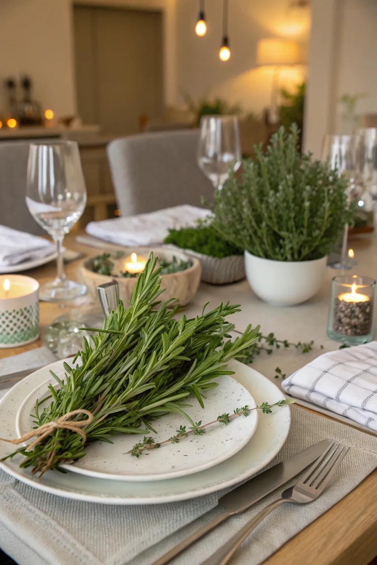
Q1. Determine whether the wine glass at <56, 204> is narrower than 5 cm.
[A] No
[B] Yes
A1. A

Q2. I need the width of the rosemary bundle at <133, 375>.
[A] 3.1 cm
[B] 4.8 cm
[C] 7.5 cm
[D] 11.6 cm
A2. D

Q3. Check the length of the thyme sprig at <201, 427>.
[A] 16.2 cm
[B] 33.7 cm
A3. A

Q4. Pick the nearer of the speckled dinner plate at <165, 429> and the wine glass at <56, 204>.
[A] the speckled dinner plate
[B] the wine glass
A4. A

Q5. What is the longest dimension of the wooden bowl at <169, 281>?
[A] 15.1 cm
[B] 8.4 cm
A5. A

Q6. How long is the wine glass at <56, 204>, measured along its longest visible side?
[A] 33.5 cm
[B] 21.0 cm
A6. B

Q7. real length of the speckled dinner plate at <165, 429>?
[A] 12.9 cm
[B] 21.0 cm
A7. B

